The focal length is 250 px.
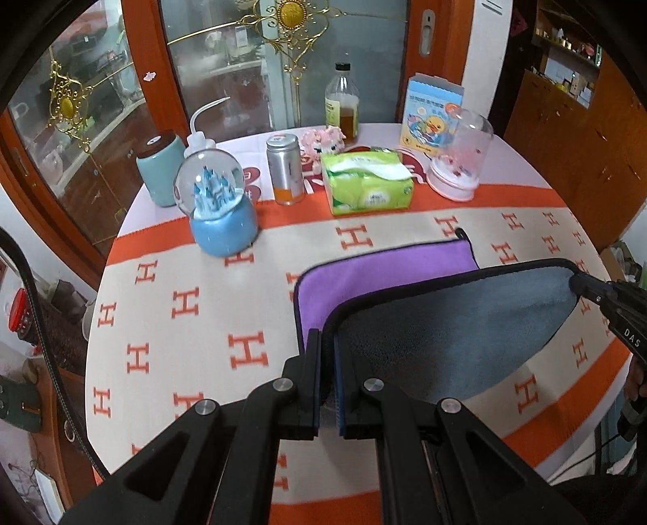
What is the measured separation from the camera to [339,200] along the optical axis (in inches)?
14.41

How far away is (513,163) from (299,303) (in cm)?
74.9

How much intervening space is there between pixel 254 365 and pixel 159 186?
378 mm

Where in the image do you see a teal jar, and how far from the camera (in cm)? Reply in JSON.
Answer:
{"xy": [160, 170], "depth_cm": 35.8}

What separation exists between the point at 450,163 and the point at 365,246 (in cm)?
23.7

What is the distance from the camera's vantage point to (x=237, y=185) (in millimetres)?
303

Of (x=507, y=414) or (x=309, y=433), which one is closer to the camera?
(x=309, y=433)

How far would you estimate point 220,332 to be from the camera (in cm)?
29.4

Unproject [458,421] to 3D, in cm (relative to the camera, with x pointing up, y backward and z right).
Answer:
(-4.3, -5.5, 4.0)

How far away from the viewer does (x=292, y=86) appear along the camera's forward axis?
0.52 metres

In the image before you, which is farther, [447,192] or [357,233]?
[447,192]

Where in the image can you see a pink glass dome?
[461,158]

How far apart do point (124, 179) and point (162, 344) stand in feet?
2.40

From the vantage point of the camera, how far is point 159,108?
0.43m

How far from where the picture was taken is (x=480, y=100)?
54.5 cm

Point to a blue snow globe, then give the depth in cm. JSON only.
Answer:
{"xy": [218, 210], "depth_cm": 30.3}

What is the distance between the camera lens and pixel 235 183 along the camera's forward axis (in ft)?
0.98

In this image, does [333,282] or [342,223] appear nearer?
[333,282]

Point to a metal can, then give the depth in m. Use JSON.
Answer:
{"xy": [285, 170], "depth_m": 0.360}

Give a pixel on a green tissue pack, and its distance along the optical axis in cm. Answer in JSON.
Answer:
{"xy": [370, 182], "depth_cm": 35.1}

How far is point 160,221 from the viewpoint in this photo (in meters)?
0.41

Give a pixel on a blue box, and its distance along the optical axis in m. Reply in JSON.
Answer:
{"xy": [433, 113], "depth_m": 0.423}

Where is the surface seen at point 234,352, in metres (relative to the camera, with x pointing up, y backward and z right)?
(-0.096, -0.280, -0.107)
